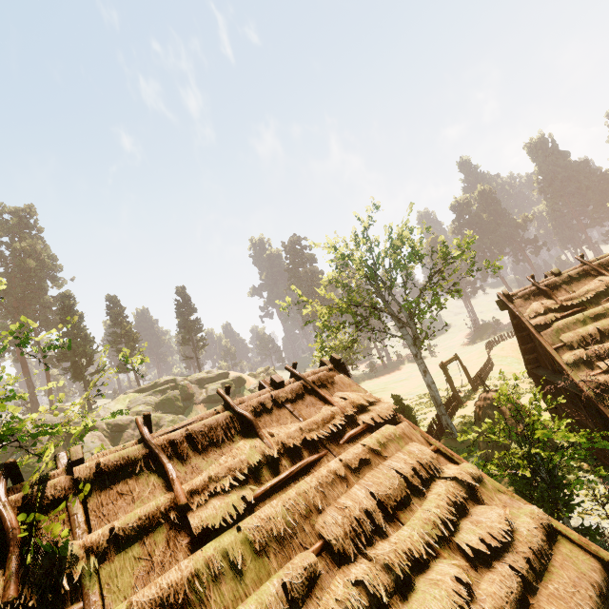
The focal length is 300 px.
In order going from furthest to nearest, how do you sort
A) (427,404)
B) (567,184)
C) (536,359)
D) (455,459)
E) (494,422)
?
(567,184)
(427,404)
(536,359)
(494,422)
(455,459)

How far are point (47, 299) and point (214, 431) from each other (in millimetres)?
61288

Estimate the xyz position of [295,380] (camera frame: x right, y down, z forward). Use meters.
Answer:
(-0.24, 1.98, 7.96)

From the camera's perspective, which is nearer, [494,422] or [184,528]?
[184,528]

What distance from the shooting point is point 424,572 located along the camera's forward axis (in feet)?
14.2

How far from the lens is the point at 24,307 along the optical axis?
51125 millimetres

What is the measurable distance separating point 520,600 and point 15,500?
23.8 feet

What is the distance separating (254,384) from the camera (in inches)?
1965

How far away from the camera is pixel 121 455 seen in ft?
17.3

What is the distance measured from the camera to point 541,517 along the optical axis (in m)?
5.16

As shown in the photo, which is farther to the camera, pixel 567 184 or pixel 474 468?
pixel 567 184

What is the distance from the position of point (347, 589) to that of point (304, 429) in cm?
272

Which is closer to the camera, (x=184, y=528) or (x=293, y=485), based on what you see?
(x=184, y=528)

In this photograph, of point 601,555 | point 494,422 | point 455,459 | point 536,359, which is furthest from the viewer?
point 536,359

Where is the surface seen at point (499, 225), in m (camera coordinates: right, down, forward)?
(49.25, -19.87, 77.06)

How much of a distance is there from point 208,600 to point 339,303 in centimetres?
1468

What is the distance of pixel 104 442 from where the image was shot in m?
30.5

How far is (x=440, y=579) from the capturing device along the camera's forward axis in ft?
13.5

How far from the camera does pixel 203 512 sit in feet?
15.1

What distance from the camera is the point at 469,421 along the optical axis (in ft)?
70.2

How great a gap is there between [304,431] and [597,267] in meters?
14.3

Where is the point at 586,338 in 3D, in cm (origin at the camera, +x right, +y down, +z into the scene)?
(1024, 123, 1105)

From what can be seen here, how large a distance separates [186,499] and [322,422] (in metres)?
2.96
